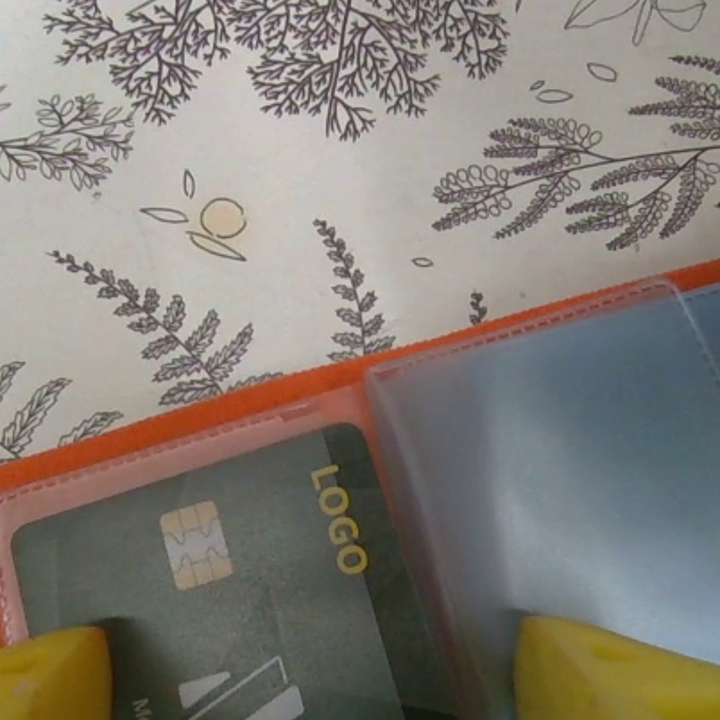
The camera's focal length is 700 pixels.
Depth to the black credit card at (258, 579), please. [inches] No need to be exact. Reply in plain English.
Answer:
Approximately 4 inches.
